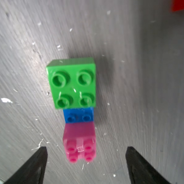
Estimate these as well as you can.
gripper-frame in-plane end effector move to the green brick located at (73, 83) ... 0.012 meters left, 0.061 meters up
the pink brick located at (79, 142) lateral side relative to the gripper ... left
camera-to-green brick located at (73, 83) distance ... 0.072 meters
pre-approach end effector alignment for the blue brick located at (78, 117) ... 0.012 meters left, 0.021 meters up
TCP to the blue brick located at (78, 117) along tool axis ... 0.020 meters
